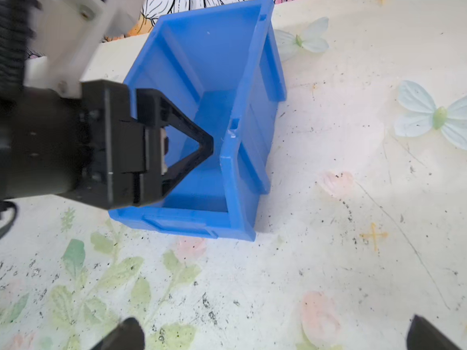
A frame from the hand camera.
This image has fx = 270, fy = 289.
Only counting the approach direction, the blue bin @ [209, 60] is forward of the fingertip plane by 34.2 centimetres.
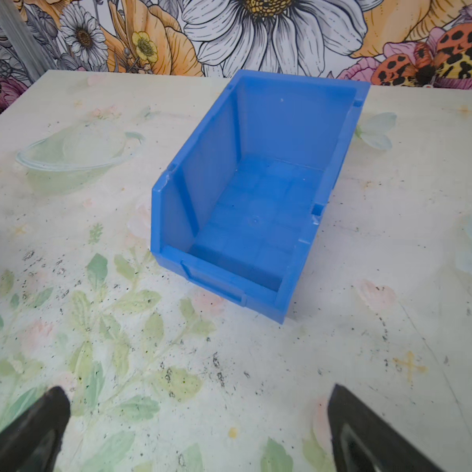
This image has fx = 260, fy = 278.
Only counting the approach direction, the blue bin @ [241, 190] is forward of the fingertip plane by 31.0 centimetres.
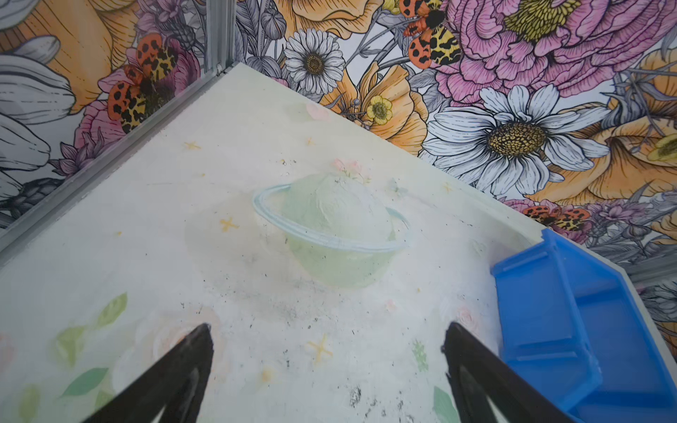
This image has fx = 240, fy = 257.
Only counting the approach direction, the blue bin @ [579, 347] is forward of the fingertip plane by 11.1 centimetres.
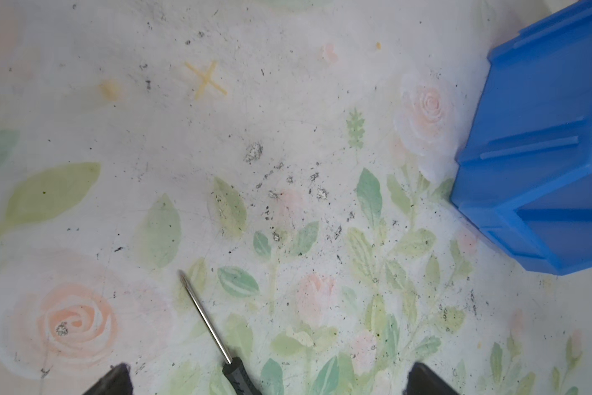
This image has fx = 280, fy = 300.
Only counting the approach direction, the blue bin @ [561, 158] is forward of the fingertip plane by 16.5 centimetres.
